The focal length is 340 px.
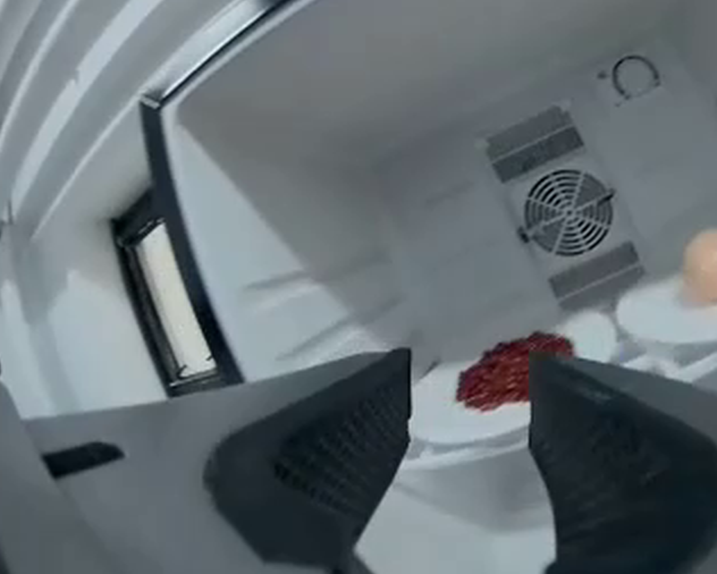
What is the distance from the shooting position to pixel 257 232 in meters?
0.21

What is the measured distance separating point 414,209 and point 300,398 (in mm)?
274

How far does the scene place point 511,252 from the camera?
0.979ft

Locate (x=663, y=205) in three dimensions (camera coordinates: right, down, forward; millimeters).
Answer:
(269, -58, 221)

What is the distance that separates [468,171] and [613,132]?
146mm

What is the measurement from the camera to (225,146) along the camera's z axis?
0.20 metres

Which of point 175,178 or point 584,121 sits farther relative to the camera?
point 584,121

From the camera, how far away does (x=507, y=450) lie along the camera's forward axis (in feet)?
0.55

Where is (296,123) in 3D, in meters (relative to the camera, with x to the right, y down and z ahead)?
(-0.047, -0.107, 0.222)

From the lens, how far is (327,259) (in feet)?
0.84

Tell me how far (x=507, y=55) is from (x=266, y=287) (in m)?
0.24

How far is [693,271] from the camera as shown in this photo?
0.14m

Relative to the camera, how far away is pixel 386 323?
0.29 m

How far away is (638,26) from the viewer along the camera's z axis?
0.17 meters

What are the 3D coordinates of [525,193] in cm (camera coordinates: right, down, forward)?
(15.0, -8.1, 27.9)

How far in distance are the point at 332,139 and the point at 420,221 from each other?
119mm

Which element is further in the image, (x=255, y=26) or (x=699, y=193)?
(x=699, y=193)

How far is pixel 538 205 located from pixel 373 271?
16.1 centimetres

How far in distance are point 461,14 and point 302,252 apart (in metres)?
0.18

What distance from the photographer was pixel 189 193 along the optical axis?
182 mm

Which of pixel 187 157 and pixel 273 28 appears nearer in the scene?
pixel 273 28
